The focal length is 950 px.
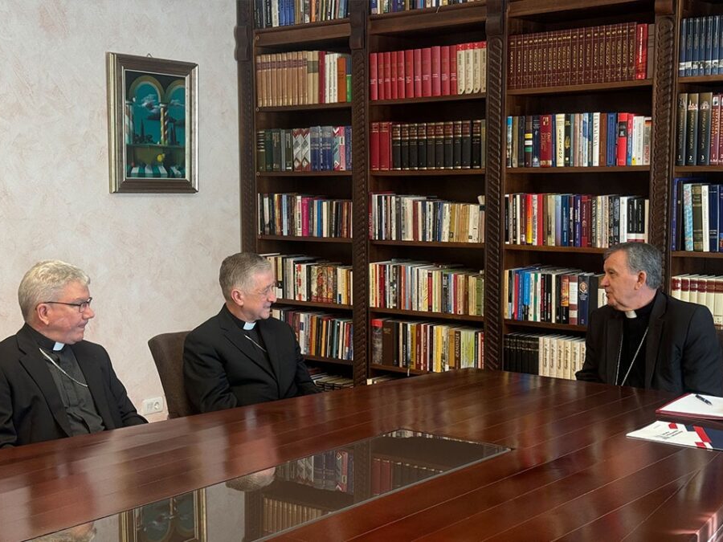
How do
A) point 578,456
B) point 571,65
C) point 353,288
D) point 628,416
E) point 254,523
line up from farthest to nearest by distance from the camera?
point 353,288, point 571,65, point 628,416, point 578,456, point 254,523

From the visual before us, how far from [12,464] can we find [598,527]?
1.40 metres

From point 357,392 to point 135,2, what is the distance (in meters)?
2.81

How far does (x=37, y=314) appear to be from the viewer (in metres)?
2.99

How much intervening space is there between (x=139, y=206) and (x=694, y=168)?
2819 millimetres

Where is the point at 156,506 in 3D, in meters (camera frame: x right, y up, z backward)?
(-0.44, -0.50, -2.03)

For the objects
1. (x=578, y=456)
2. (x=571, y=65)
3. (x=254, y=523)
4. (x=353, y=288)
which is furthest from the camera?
(x=353, y=288)

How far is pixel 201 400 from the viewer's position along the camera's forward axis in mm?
3323

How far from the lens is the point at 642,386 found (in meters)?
3.62

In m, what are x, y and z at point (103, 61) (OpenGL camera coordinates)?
(-1.33, 1.08, -4.88)

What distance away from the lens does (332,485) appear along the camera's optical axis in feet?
7.19

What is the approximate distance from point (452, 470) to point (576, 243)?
96.4 inches

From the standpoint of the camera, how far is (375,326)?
17.2 feet

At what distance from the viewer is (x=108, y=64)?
192 inches

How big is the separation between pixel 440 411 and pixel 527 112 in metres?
2.29

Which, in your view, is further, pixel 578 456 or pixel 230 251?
pixel 230 251

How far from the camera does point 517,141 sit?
15.3 ft

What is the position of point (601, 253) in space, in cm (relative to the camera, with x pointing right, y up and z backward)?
(113, 8, -449)

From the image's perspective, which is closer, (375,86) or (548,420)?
(548,420)

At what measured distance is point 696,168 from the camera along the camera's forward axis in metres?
4.15

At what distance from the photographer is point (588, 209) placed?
4.49 metres

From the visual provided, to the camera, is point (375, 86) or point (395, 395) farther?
point (375, 86)

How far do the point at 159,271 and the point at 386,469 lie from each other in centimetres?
320
